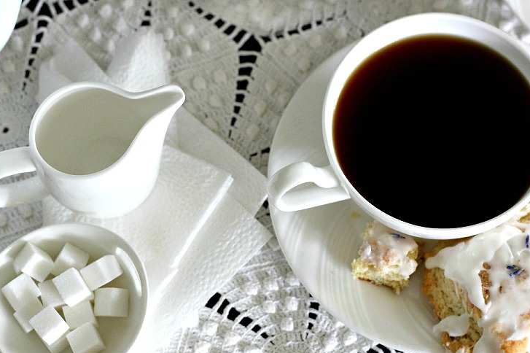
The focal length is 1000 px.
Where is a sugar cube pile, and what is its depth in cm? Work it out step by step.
Position in the image: (65, 297)
Endpoints: (14, 266), (126, 316)
Span in pixels = √((126 - 14)² + (316 - 266)²) = 123 px
True span ≈ 5.6 cm
Distance = focal length × true span / span in pixels = 1000 × 5.6 / 123 = 45.5 cm
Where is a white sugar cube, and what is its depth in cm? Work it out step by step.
Position in the image: (49, 325)
Endpoints: (37, 313), (60, 338)
Span in pixels = √((60 - 37)² + (338 - 313)²) = 34 px
True span ≈ 1.5 cm
Distance = focal length × true span / span in pixels = 1000 × 1.5 / 34 = 44.1 cm
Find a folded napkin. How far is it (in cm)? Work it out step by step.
Position in the image: (171, 216)
Endpoints: (157, 35), (162, 344)
Span in pixels = √((162 - 157)² + (344 - 35)²) = 309 px
True span ≈ 14.8 cm
Distance = focal length × true span / span in pixels = 1000 × 14.8 / 309 = 47.9 cm
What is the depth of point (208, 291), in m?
0.48
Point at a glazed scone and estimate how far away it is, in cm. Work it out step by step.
Position in the image: (386, 257)
Endpoints: (362, 238), (409, 276)
Span in pixels = √((409 - 362)² + (276 - 238)²) = 60 px
True span ≈ 2.7 cm
Distance = focal length × true span / span in pixels = 1000 × 2.7 / 60 = 45.0 cm
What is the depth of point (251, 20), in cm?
51.1
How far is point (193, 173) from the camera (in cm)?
48.1
